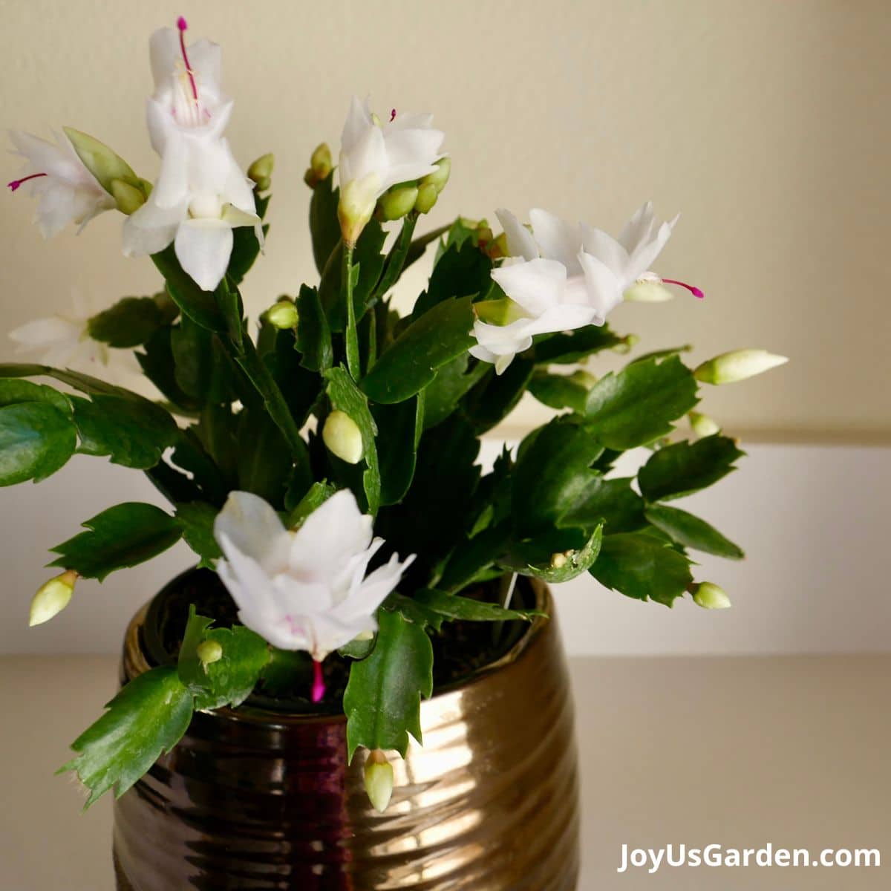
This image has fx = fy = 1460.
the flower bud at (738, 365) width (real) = 1.0 centimetres
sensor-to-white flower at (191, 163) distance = 36.9 centimetres
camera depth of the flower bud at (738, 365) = 46.4 centimetres
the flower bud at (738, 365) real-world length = 3.0 centimetres
